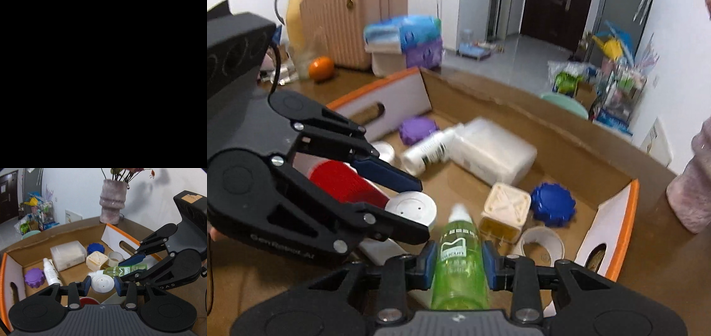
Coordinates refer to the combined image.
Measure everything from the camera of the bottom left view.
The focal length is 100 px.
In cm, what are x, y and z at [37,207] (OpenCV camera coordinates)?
(-139.7, -97.6, 150.6)

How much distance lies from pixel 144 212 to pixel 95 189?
0.512 meters

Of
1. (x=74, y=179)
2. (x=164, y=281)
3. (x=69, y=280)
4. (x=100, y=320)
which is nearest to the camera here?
(x=100, y=320)

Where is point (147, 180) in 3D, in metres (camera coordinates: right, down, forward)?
(0.271, -0.460, 0.425)

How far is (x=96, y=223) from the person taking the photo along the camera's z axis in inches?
19.62

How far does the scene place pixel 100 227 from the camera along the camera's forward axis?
1.025 feet

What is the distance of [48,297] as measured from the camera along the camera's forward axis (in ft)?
0.207

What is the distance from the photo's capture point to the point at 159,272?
4.54 inches

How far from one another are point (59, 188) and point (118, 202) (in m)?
1.340

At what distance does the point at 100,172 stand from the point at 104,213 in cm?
53.8

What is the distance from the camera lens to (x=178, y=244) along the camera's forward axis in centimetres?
11.2

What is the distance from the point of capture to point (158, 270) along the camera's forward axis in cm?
11.5

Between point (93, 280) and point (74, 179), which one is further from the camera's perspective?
point (74, 179)

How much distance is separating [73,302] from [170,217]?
0.616m

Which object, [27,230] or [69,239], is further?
[27,230]

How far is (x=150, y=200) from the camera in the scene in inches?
19.00

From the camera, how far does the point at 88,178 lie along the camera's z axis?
74.0cm

